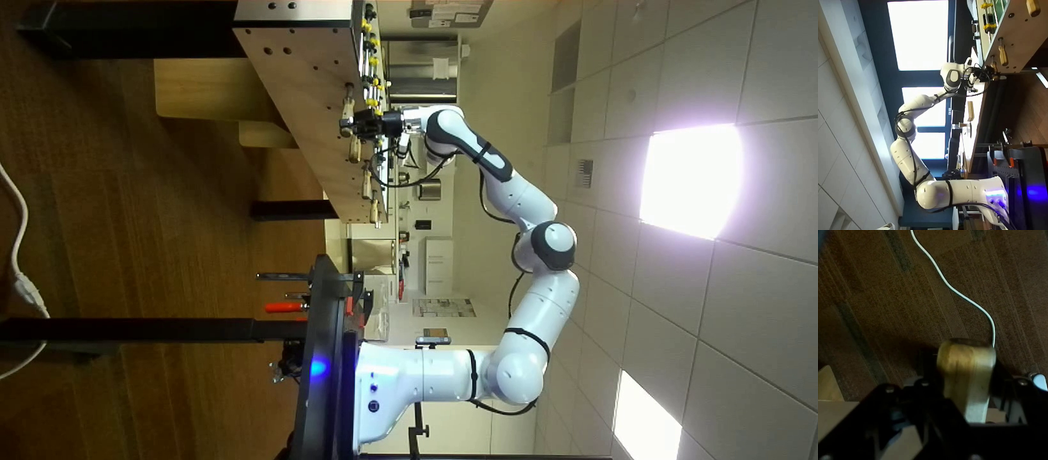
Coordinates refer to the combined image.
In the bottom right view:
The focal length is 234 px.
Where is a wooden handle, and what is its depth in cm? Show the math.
Position in the image: (965, 362)
Edges: (942, 378), (989, 386)
Apparent span = sqrt((989 - 942)^2 + (386 - 378)^2) = 48 px
Physical span ≈ 2.8 cm
Depth = focal length * physical span / apparent span = 234 * 2.8 / 48 = 13.6 cm
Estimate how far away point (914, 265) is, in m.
0.93
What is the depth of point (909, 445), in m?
0.32
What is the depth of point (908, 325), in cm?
98.3
